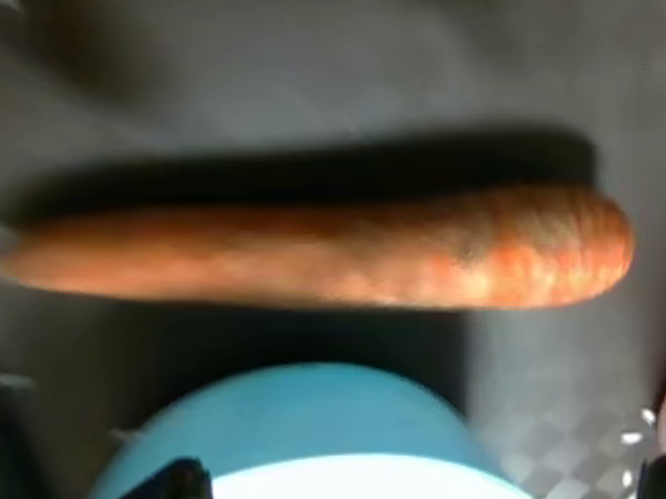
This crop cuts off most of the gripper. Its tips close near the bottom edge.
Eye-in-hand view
Estimate the left/right move needed to align the gripper with the light blue bowl at pixel column 288, row 417. Report lengths in cm.
Answer: Left 2.5cm
Determine if the end effector, advanced 2cm along its pointing direction, would still be short of the light blue bowl at pixel column 288, row 417. True or false?
Answer: True
Please report the left/right offset of the orange carrot at pixel column 524, row 245 from the gripper. Report lengths in cm.
Answer: Right 2.1cm
In the gripper's frame, where vertically is the orange carrot at pixel column 524, row 245 compared with the gripper's line of pointing? Report lengths in cm.
Answer: Up 1.5cm
